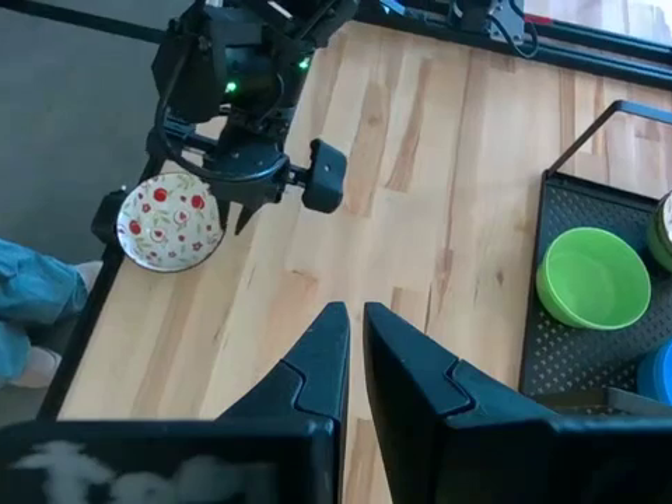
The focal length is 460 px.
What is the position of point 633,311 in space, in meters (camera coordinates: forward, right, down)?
(0.514, 0.330, 0.066)

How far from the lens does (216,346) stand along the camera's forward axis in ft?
1.65

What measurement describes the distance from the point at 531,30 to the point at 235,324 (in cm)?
62.7

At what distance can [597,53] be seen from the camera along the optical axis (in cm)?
72.0

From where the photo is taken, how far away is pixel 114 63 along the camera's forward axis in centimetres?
167.7

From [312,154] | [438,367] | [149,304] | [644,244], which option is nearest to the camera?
[438,367]

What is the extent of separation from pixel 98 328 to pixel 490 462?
0.53 meters

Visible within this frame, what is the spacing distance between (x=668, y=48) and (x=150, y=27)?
5.626 ft

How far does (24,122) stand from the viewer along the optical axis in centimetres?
154.4

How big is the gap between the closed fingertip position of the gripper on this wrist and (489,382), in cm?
4.4

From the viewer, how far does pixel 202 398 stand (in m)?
0.48

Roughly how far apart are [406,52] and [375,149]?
0.19 m

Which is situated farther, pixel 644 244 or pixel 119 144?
pixel 119 144

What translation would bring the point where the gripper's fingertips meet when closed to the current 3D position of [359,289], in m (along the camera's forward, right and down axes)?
(0.433, 0.020, 0.026)

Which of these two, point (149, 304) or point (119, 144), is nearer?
point (149, 304)

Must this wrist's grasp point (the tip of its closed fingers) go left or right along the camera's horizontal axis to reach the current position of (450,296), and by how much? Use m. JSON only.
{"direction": "right", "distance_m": 0.129}

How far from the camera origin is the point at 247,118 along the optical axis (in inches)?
15.17

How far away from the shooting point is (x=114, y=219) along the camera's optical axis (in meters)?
0.49

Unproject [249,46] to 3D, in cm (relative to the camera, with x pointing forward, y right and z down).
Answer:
(32.3, -6.2, -14.6)

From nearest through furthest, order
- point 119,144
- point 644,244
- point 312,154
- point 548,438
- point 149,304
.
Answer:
1. point 548,438
2. point 312,154
3. point 149,304
4. point 644,244
5. point 119,144

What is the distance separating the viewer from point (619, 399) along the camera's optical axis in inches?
14.44

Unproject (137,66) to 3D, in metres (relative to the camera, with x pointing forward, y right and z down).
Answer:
(1.681, -0.745, -0.697)

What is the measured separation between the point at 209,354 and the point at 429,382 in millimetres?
466

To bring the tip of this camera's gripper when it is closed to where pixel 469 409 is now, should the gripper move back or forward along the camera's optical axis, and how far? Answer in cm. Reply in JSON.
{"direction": "back", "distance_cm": 4.9}

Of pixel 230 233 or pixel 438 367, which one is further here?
pixel 230 233

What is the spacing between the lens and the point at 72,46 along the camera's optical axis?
168.9cm

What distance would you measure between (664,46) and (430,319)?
601mm
